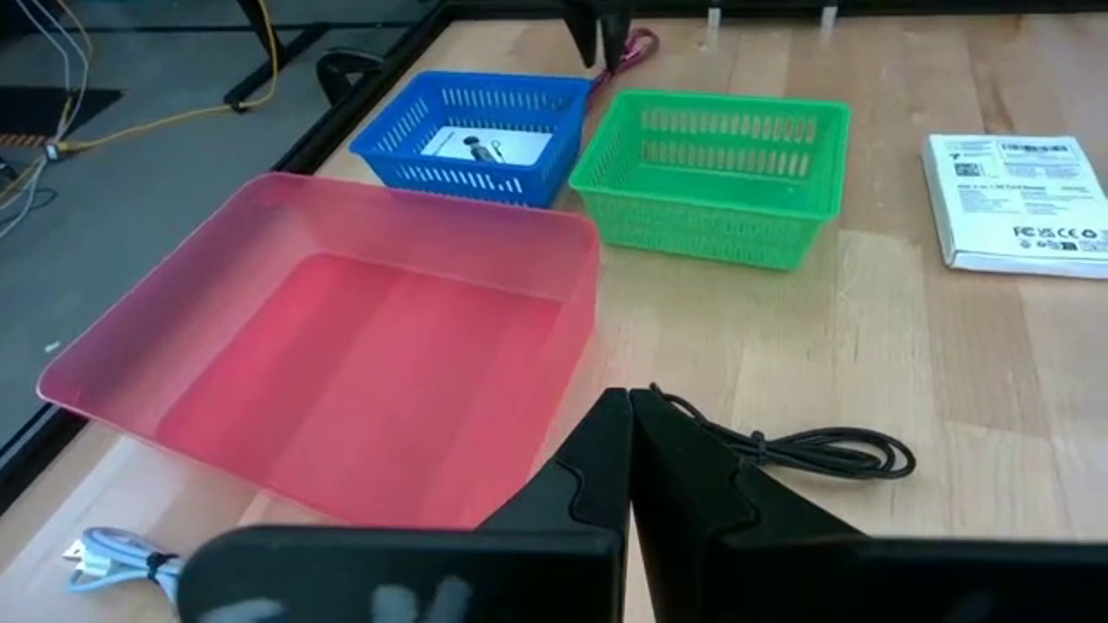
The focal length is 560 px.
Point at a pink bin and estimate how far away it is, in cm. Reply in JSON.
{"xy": [336, 353], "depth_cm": 35.7}
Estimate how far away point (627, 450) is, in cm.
7.7
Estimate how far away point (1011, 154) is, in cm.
36.2
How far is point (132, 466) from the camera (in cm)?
32.3
